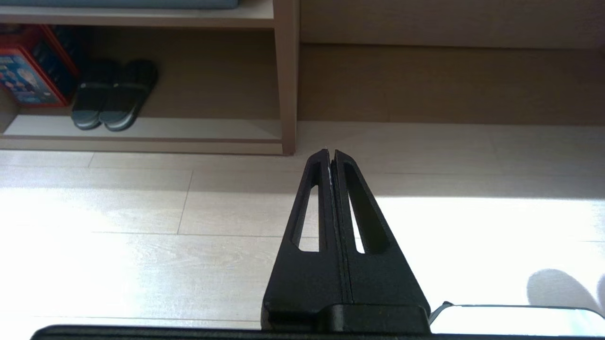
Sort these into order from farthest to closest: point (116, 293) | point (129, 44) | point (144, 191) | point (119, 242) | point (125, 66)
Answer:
point (129, 44) > point (125, 66) > point (144, 191) > point (119, 242) > point (116, 293)

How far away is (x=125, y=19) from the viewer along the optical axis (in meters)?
0.560

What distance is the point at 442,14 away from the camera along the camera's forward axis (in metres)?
1.067

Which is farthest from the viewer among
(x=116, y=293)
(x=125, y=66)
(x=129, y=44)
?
(x=129, y=44)

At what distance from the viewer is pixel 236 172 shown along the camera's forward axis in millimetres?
879

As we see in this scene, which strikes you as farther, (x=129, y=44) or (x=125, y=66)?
(x=129, y=44)

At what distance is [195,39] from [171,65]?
14.3 centimetres

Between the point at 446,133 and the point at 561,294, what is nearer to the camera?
the point at 561,294

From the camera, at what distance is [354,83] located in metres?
1.068

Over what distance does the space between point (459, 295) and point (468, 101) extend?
2.116ft

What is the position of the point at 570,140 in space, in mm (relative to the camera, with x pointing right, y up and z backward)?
(825, 95, -942)

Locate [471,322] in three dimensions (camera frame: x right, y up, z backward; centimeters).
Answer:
(25.2, -22.6, -45.4)

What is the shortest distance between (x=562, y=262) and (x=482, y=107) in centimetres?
51.0

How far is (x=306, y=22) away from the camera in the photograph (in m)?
1.103

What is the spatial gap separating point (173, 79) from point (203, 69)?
101mm

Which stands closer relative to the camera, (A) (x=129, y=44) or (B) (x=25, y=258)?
(B) (x=25, y=258)

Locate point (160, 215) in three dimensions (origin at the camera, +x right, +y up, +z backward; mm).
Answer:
(-378, -114, -808)

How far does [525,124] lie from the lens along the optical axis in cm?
97.5

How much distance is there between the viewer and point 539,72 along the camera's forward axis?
43.27 inches

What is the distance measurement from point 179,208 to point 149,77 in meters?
0.432

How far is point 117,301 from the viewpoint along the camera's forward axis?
2.277 ft

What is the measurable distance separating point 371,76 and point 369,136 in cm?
26.8

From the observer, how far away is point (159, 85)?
3.136 ft
